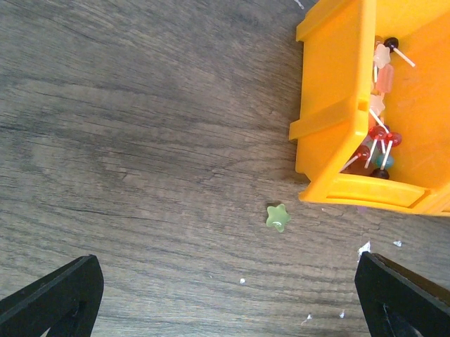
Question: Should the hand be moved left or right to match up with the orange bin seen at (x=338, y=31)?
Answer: right

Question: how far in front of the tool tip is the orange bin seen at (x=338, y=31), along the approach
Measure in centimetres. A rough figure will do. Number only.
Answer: 14

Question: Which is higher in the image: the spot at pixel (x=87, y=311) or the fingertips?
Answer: the fingertips

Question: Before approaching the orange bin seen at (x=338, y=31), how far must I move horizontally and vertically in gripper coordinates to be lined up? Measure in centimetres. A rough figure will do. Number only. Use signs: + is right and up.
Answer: 8, 8

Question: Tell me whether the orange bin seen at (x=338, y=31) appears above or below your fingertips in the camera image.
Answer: above

